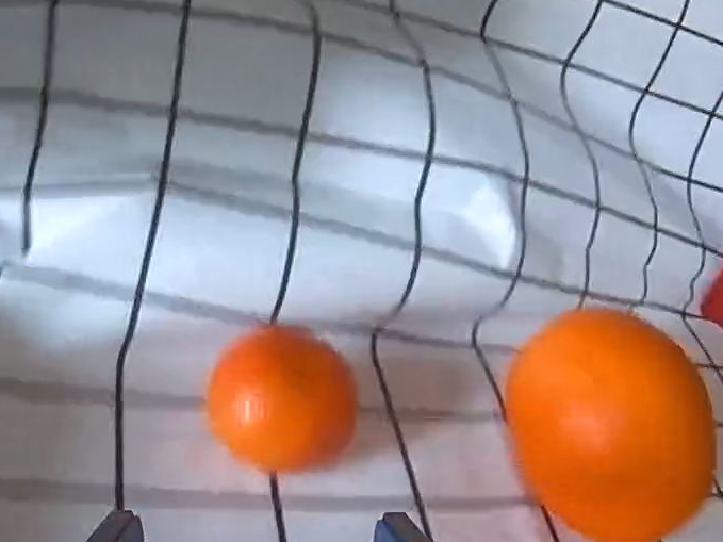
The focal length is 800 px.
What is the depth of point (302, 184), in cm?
28.7
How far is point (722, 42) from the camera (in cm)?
32.8
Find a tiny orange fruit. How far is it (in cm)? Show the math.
Pixel: (279, 396)
Opposite edges: (206, 399), (356, 399)
Size in the image = 356 - 206 = 150 px
Physical size ≈ 4.5 cm
Depth = focal length × physical size / size in the image = 800 × 4.5 / 150 = 24.0 cm
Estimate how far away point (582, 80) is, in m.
0.34
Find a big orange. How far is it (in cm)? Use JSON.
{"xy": [610, 415], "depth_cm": 22.2}
